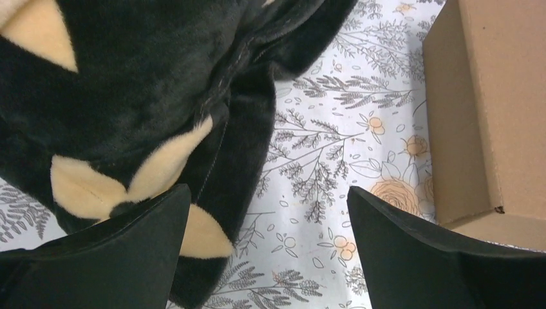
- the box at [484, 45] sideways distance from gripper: Right: 150 mm
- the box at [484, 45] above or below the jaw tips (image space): Above
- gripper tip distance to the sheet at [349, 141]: 112 mm
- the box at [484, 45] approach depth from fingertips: 103 mm
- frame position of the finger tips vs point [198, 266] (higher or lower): Higher
